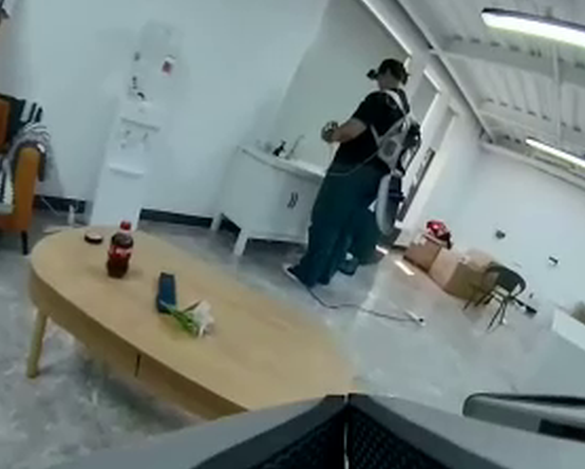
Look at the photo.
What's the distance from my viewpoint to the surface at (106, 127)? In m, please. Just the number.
1.978
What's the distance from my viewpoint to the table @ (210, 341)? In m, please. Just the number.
0.800
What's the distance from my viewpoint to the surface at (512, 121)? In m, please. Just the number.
4.058
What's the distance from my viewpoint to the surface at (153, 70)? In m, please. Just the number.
1.756
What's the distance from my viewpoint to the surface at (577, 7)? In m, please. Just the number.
1.549
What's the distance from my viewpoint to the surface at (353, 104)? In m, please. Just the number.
3.267
